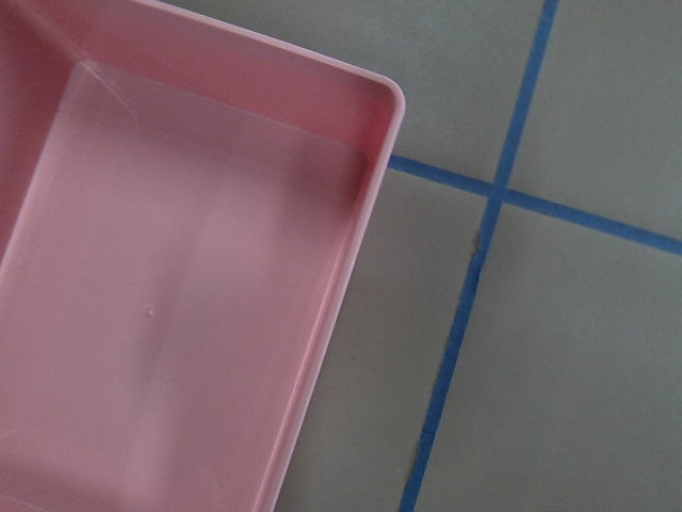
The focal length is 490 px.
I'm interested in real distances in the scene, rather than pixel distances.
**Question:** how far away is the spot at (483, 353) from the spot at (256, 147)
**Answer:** My estimate is 214 millimeters.

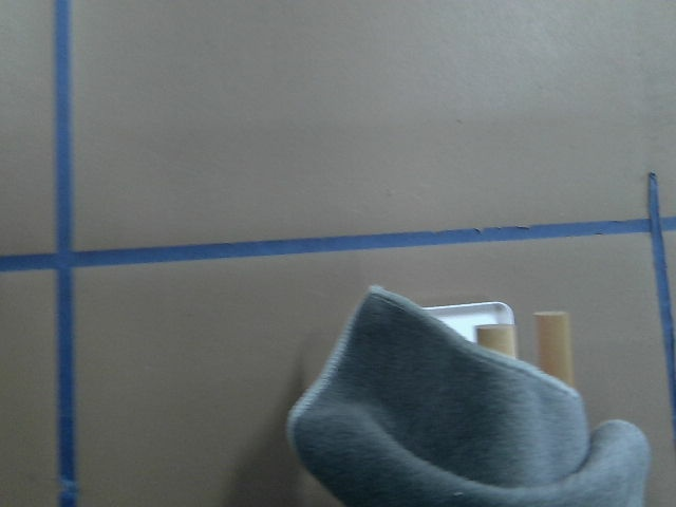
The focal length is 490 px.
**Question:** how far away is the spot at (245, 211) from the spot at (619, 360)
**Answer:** My estimate is 278 millimeters.

